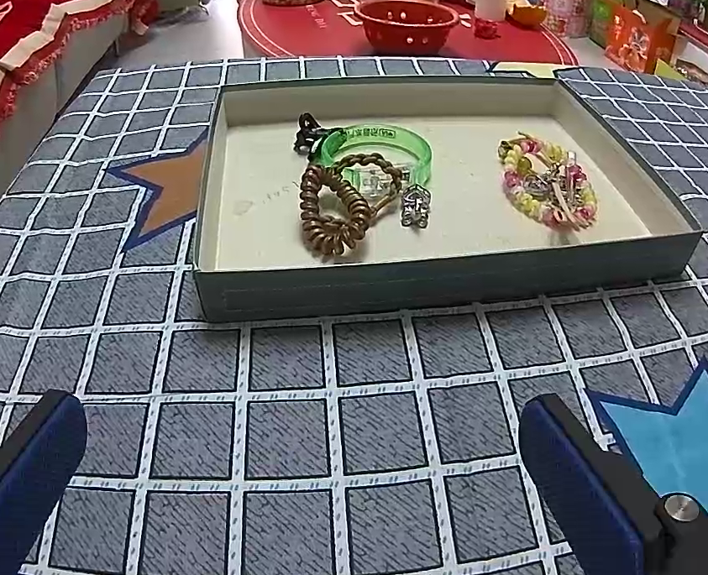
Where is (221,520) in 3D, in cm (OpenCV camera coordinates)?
(-4.9, 9.1, 18.2)

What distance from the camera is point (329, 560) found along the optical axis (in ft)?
0.57

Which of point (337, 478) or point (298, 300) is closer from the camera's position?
point (337, 478)

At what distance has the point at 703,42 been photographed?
5.481 feet

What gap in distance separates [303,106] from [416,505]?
0.31 meters

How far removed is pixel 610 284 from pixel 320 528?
0.21 m

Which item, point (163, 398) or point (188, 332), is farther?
point (188, 332)

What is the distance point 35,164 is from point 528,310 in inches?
14.70

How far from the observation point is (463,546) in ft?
0.59

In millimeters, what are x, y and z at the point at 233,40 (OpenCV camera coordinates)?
(-528, -1105, 2092)

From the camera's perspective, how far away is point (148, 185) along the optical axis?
335mm

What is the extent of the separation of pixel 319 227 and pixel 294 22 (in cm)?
86.2

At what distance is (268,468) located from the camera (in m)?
0.20

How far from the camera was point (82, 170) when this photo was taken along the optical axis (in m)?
0.35

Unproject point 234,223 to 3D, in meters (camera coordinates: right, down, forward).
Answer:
(-0.072, -0.038, 0.305)

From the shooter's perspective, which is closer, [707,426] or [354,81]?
[707,426]

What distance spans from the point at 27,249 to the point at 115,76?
0.898 ft

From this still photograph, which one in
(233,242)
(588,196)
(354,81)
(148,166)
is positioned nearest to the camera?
(233,242)

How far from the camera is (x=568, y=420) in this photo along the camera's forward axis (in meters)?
0.10

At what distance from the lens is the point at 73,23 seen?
49.22 inches

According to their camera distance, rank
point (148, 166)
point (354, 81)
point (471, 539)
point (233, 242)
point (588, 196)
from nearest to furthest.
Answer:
point (471, 539) → point (233, 242) → point (588, 196) → point (148, 166) → point (354, 81)

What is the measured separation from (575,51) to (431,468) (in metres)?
2.54

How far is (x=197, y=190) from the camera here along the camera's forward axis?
0.33 metres
